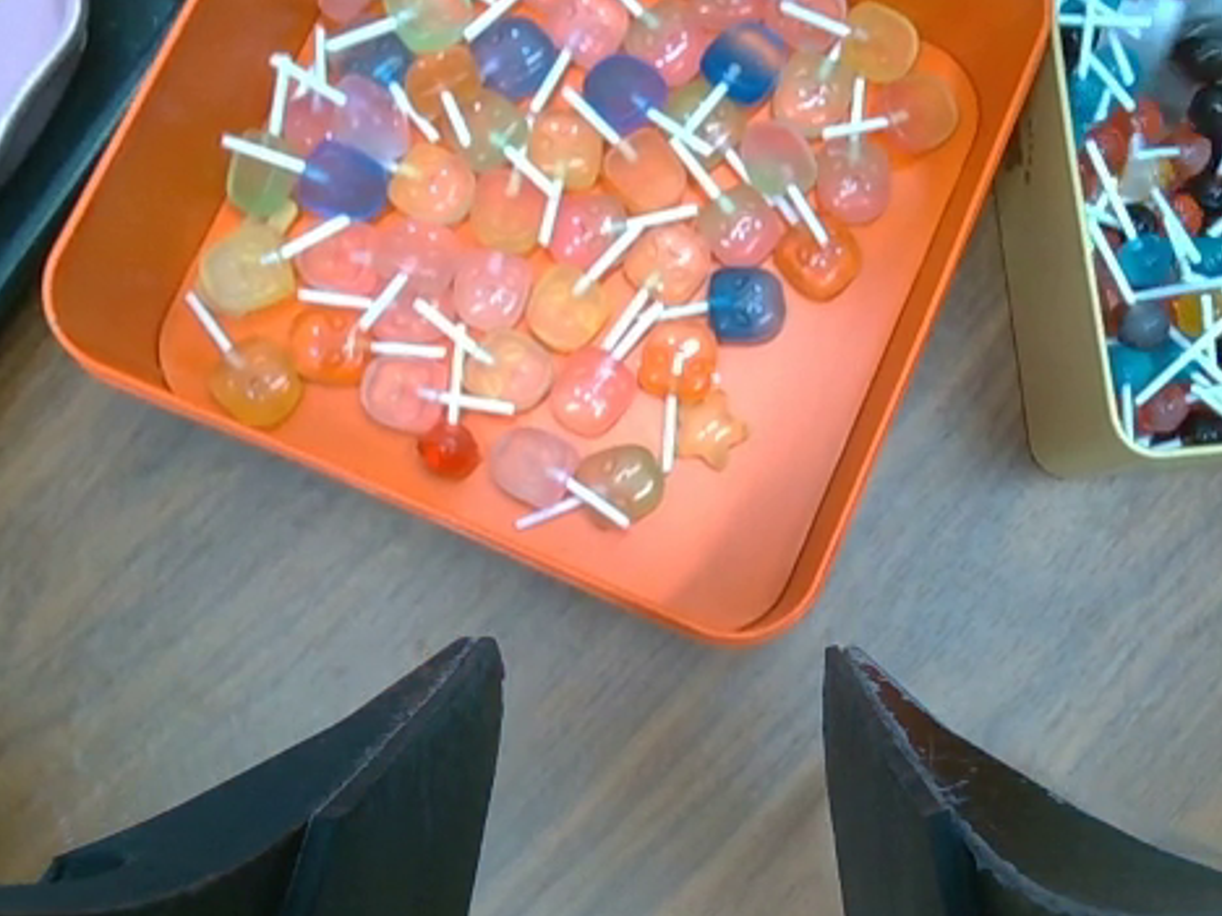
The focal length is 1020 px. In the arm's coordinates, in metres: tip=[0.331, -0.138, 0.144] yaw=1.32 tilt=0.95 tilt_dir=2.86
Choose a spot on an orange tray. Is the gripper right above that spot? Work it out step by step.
Orange tray: pixel (732, 559)
Where the gripper would land: (662, 637)
Gap right in the picture ≈ 0.018 m
Gap up in the picture ≈ 0.021 m
Picture right, in the arm's axes = (cos(yaw), sin(yaw)) = (cos(1.32), sin(1.32)) = (0.248, 0.969)
Picture up, in the arm's axes = (-sin(yaw), cos(yaw)) = (-0.969, 0.248)
Move = gap right · picture right + gap up · picture up = 0.018 · (0.248, 0.969) + 0.021 · (-0.969, 0.248) = (-0.016, 0.023) m
New position = tip + move = (0.331, -0.138) + (-0.016, 0.023) = (0.315, -0.115) m
Length of the move = √((-0.016)² + 0.023²) = 0.028 m
Lined up (within 0.02 m)? 0.028 ≥ 0.02, so no
